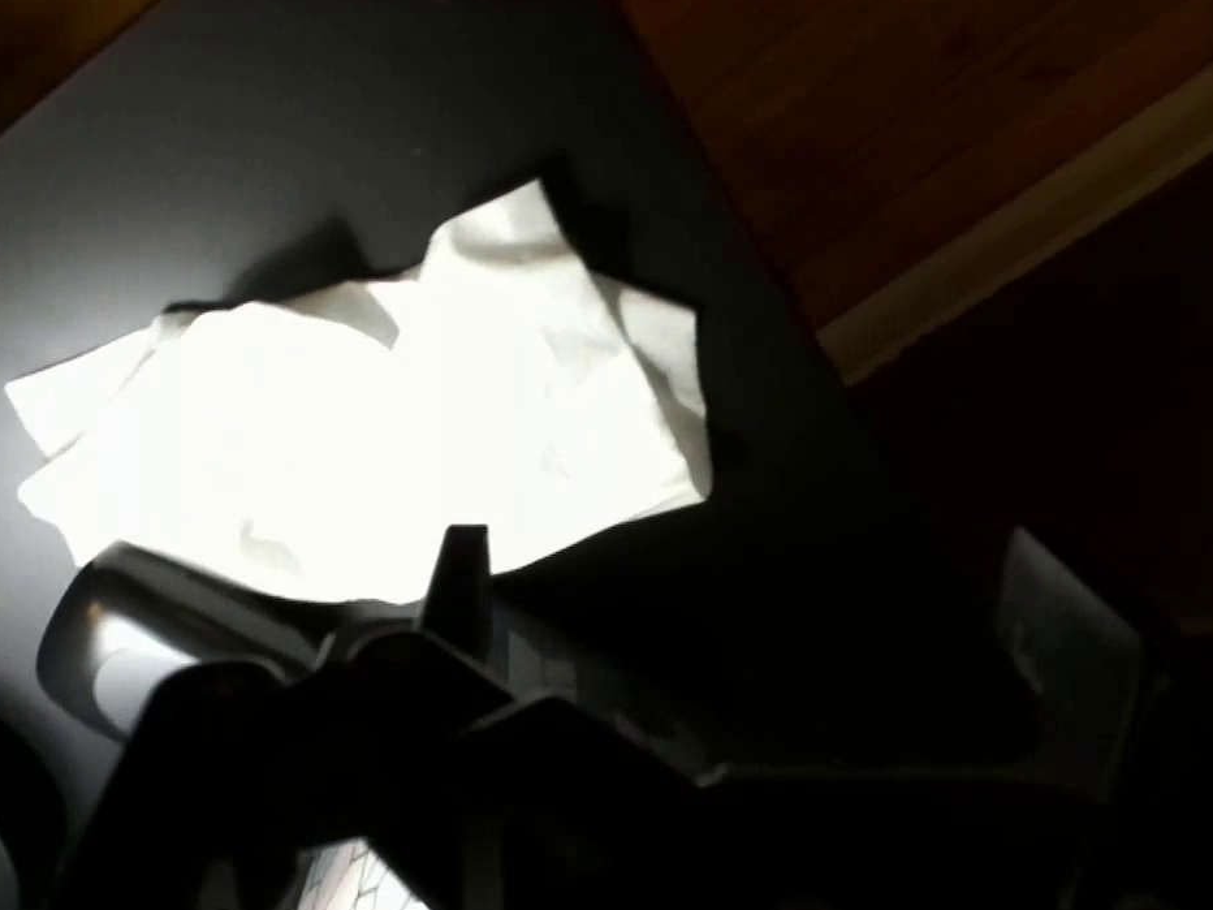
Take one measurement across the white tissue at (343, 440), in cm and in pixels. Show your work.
Real span ~ 20.8 cm
Edges: (66, 541), (691, 314)
Span in pixels = sqrt((691 - 66)**2 + (541 - 314)**2) = 665 px
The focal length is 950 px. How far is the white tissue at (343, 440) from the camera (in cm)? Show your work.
Depth = focal length * real span / span in pixels = 950 * 20.8 / 665 = 29.7 cm
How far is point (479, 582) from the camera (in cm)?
13.9
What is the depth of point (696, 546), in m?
0.316
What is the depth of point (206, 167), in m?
0.263
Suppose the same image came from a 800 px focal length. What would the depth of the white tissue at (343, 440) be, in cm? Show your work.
Depth = focal length * real span / span in pixels = 800 * 20.8 / 665 = 25.0 cm
